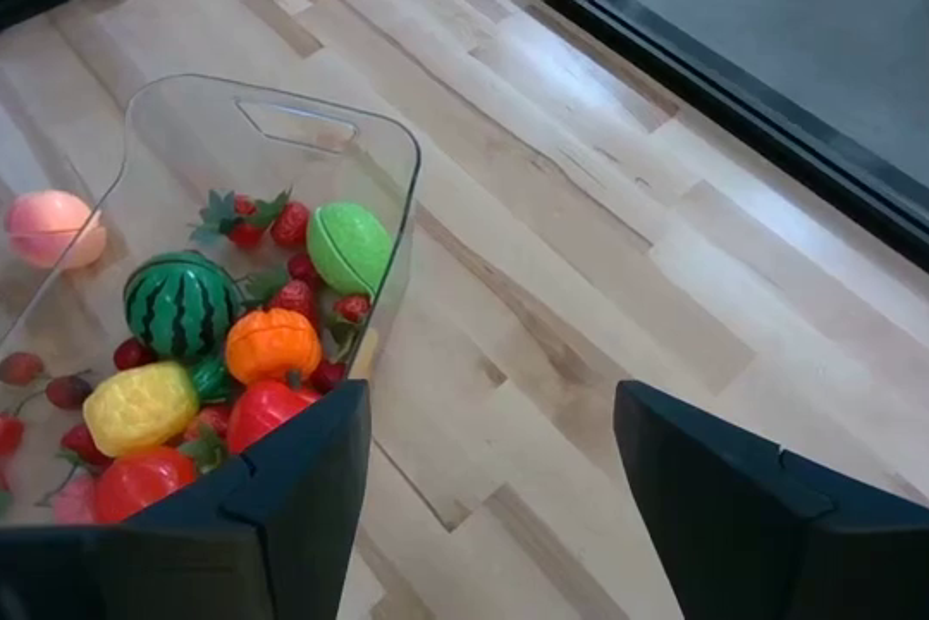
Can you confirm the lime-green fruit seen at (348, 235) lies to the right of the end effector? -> nope
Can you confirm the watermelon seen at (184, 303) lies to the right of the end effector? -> nope
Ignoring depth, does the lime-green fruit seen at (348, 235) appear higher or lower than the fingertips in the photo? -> higher
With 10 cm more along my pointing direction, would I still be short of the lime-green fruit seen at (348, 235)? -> yep
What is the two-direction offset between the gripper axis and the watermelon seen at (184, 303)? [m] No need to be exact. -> 0.16 left; 0.05 down
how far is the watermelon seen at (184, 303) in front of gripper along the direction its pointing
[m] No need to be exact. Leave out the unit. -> 0.19
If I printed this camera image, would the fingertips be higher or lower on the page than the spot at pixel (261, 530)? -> higher
